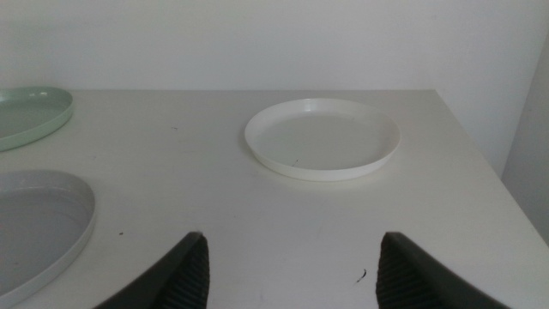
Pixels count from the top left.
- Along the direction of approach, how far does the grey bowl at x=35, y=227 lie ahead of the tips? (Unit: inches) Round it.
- 8 in
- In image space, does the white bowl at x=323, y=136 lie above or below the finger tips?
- Above
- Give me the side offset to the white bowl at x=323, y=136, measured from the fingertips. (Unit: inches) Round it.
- 2 in to the right
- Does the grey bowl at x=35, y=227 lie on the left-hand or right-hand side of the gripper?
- Left
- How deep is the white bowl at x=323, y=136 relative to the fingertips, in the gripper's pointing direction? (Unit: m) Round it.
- 0.37 m
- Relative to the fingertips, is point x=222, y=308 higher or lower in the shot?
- Lower
